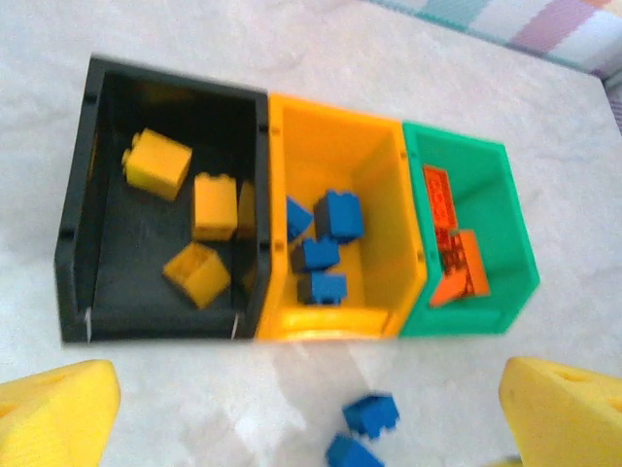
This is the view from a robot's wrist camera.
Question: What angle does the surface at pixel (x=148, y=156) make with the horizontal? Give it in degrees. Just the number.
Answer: 0

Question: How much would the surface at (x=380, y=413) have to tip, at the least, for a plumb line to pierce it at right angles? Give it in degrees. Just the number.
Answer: 4

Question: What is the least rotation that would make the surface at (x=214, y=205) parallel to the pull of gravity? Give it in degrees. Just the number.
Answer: 89

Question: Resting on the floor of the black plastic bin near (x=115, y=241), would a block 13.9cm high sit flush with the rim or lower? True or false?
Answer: false

